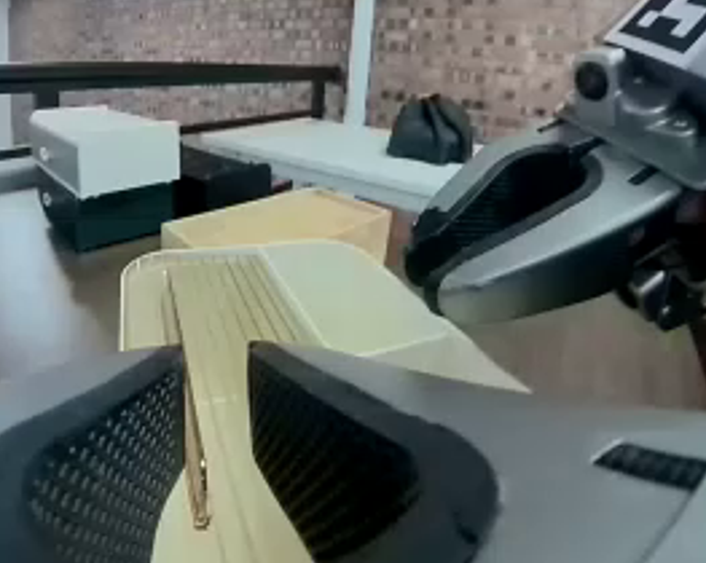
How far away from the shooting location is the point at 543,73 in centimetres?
157.0

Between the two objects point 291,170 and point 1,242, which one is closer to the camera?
point 1,242

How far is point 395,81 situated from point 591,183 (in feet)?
6.259

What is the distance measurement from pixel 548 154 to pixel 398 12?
1.894 meters

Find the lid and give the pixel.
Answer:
[291,312]

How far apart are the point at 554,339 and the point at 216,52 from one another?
8.298 feet

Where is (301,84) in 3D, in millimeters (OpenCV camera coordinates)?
(-246, -1085, 2081)

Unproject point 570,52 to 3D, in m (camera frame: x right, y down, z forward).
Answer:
(0.953, -0.845, 1.489)

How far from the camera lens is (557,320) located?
1.662ft

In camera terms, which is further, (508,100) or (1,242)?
(508,100)

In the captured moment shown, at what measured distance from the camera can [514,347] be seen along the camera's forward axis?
17.94 inches

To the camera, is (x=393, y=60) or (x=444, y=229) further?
(x=393, y=60)

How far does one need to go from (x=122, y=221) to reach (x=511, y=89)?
5.634ft

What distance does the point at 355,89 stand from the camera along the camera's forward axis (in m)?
1.858

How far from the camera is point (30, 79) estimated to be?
0.653m

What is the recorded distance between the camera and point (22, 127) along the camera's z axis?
12.575ft

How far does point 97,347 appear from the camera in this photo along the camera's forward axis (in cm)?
32.7

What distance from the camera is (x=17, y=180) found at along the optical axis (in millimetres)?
580
